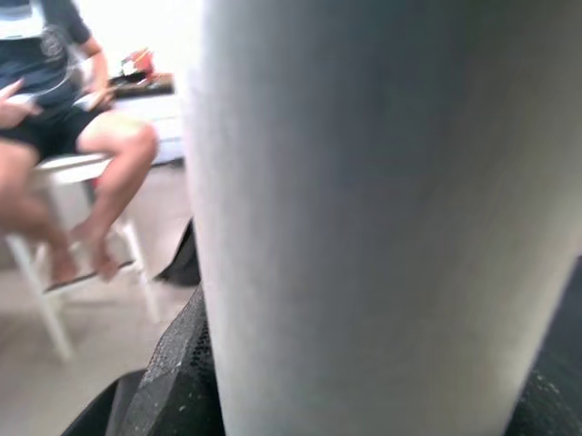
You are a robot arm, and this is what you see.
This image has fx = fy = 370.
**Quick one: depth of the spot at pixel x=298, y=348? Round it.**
0.06 m.

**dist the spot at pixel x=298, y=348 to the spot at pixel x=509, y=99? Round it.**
0.05 m.

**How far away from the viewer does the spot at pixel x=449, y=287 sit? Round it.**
0.05 m.

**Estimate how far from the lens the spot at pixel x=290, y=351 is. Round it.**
0.06 m.

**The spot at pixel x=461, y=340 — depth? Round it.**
0.06 m.

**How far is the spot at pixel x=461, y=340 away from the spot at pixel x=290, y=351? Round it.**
0.03 m.

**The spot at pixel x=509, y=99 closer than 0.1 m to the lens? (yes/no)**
Yes.

